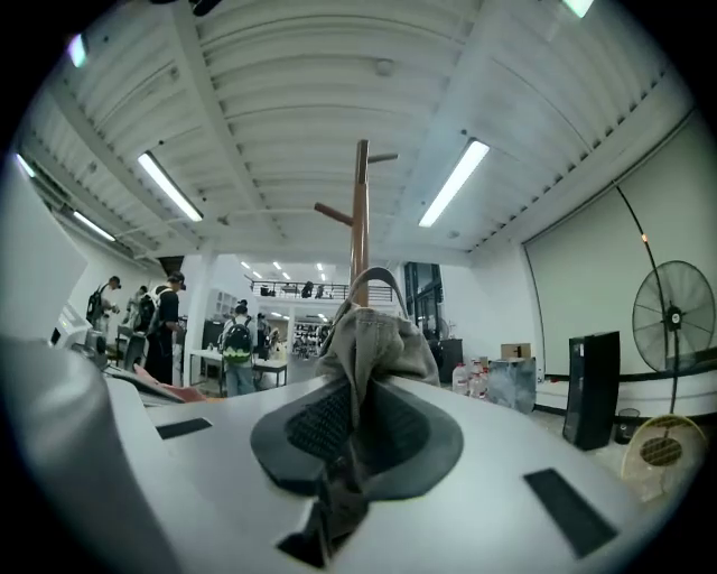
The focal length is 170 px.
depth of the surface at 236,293 Approx. 5306 millimetres
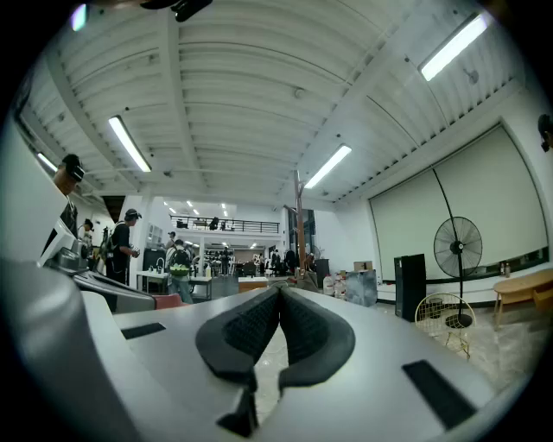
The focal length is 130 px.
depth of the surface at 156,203 Approx. 4301 millimetres
